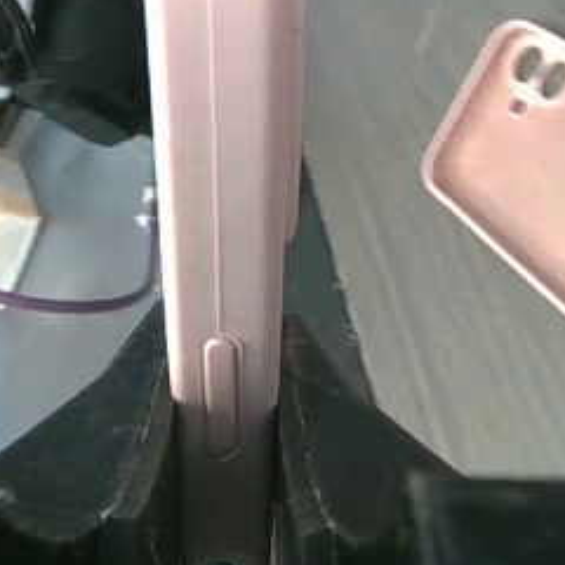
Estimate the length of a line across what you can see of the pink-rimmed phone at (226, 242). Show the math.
True size: about 1.2 cm
Opposite edges: (161, 242), (286, 242)
Size in the image = 286 - 161 = 125 px
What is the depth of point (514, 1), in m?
0.40
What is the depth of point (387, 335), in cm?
42.1
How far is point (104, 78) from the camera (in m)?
0.48
